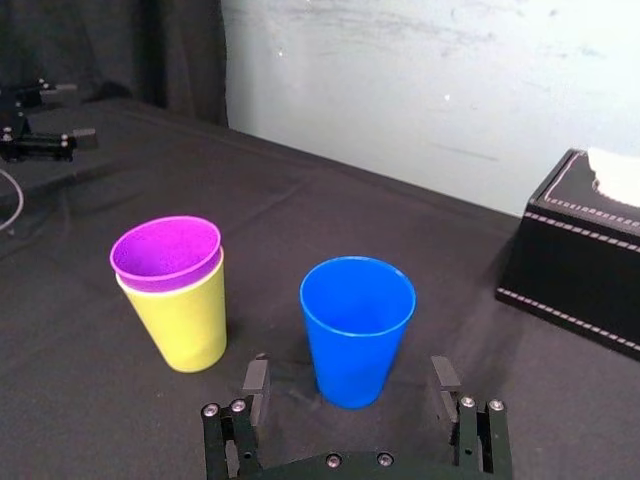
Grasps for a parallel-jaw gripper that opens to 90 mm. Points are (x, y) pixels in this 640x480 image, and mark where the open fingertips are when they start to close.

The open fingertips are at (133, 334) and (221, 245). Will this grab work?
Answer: Yes

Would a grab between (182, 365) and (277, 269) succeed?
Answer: No

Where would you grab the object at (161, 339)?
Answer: [[106, 302], [241, 264]]

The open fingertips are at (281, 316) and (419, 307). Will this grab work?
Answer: Yes

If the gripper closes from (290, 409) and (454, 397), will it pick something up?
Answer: No

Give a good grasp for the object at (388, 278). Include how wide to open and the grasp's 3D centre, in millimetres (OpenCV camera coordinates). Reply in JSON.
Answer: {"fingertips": [[284, 322], [427, 334]], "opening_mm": 85, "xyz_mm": [19, 49, 235]}

